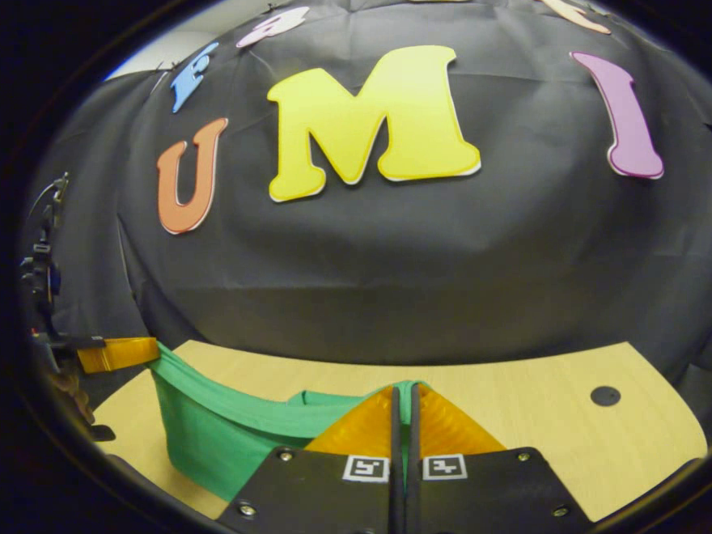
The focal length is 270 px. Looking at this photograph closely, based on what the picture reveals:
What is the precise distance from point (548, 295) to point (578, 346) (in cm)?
16.7

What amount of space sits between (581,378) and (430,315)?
30.8 centimetres

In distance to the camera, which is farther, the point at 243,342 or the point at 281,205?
the point at 243,342

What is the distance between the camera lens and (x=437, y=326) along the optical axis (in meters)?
0.416

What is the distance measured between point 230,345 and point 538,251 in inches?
28.30

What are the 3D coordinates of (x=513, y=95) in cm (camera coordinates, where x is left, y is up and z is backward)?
(-23.9, 33.7, -28.0)

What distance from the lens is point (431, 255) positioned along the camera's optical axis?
1.262 feet

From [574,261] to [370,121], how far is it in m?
0.431

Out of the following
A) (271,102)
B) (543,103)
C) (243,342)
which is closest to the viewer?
(543,103)

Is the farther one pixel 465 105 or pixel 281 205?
pixel 281 205

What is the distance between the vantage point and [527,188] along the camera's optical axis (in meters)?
0.313

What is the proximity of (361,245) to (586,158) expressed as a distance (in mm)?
417

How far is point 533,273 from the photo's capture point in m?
0.344

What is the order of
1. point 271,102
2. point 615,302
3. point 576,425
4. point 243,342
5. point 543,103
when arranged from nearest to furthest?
point 576,425 < point 543,103 < point 615,302 < point 271,102 < point 243,342

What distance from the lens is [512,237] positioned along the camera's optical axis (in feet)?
1.114

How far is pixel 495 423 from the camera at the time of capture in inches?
10.20

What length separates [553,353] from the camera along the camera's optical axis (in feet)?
1.215

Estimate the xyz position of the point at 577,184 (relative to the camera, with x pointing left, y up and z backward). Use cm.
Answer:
(-33.8, 15.9, -27.7)

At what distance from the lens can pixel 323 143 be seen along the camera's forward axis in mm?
400

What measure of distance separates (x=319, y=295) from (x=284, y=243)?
125 millimetres

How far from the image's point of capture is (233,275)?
1.703 feet

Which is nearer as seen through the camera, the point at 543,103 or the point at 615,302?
the point at 543,103

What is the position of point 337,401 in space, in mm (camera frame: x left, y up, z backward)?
(38, -241, -363)
